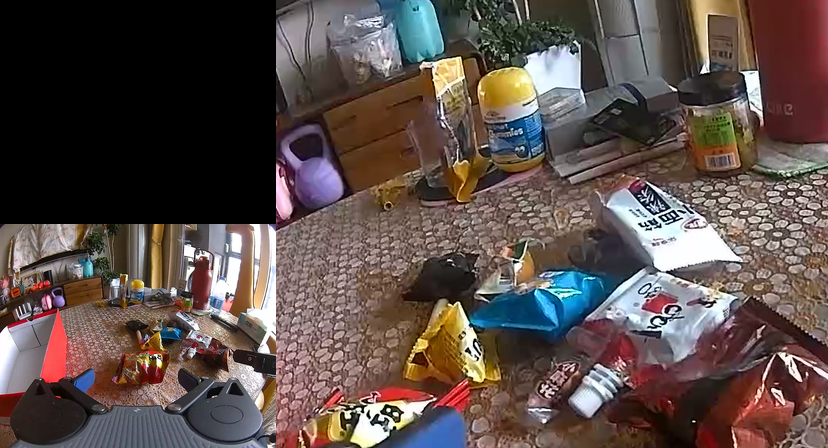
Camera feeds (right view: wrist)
Is it the case that the dark red foil bag at column 730, row 394 is closer to the camera than the surface at column 810, row 151? Return a boolean.
true
Is it the case that the surface at column 698, row 16 is closer to the camera than the surface at column 306, row 30? Return a boolean.
true
Is it the case that the surface at column 343, row 381 is closer to the camera than the surface at column 324, row 197? Return a boolean.
true
From the camera's point of view, is the surface at column 358, row 140 more than 1 metre away? Return a boolean.
true
how far is it the surface at column 472, row 74 to the dark red foil bag at column 730, row 394
Report lengths in metres. No need to be exact. Answer in a sentence.
It comes to 1.6 metres.
Given 0.8 metres, is the surface at column 472, row 74 nearer the camera than that? Return a boolean.
false
